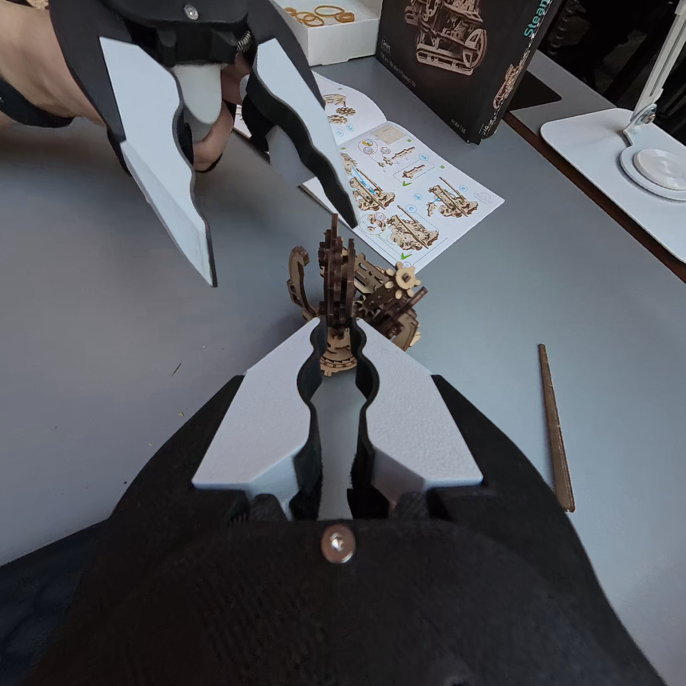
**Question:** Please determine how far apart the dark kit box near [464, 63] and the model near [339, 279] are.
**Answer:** 30.2 centimeters.

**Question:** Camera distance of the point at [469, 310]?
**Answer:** 21.6 centimeters.

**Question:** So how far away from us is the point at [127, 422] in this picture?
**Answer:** 16.1 centimeters.

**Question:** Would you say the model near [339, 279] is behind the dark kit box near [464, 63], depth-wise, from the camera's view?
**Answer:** No.

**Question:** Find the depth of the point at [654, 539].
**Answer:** 16.0 centimeters.

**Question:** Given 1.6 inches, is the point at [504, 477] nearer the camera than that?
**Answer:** No.

